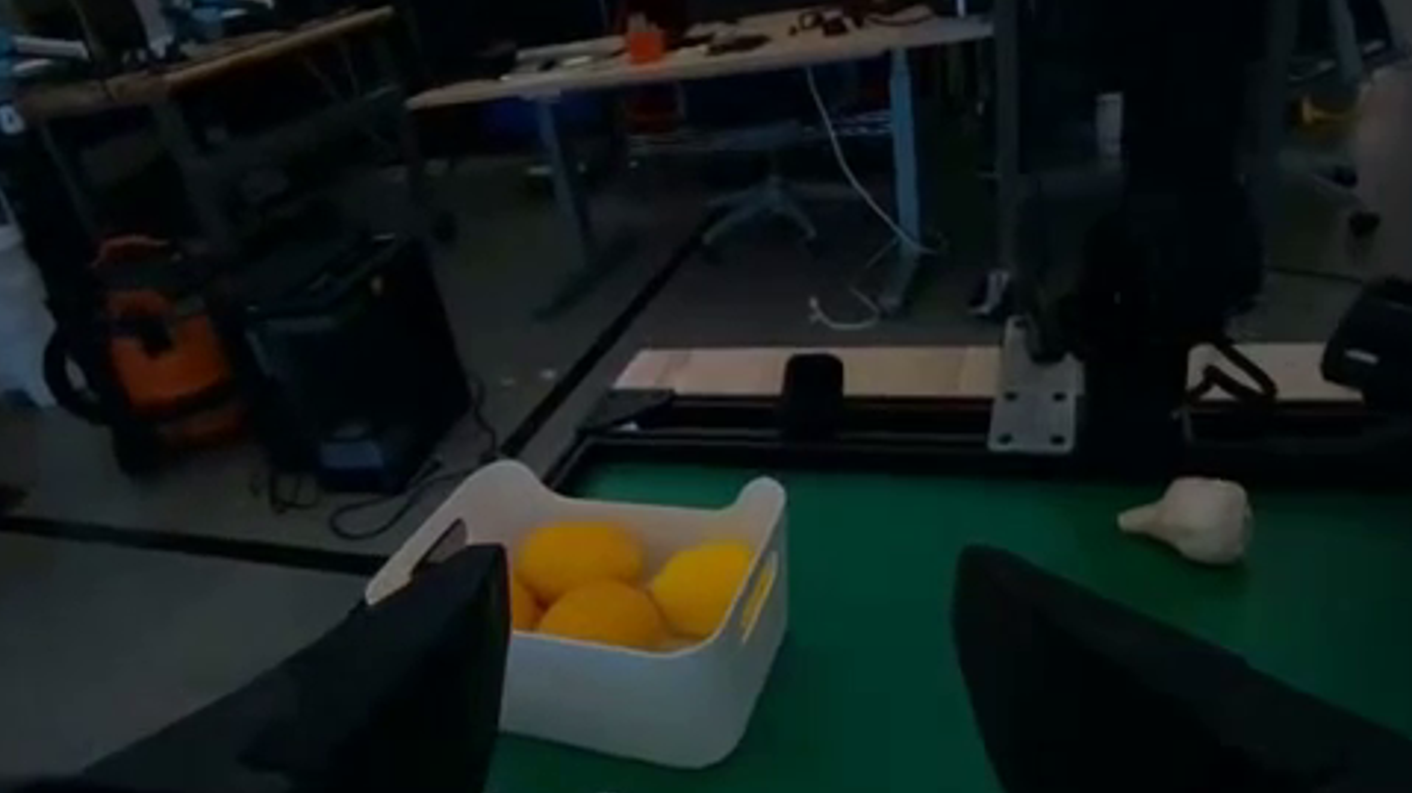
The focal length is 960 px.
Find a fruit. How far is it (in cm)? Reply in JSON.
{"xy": [605, 614], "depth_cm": 47.6}
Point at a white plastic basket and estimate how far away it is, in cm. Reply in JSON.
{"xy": [649, 706], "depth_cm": 43.2}
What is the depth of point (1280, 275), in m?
2.476
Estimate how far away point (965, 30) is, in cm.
226.9
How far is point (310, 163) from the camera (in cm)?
366.9
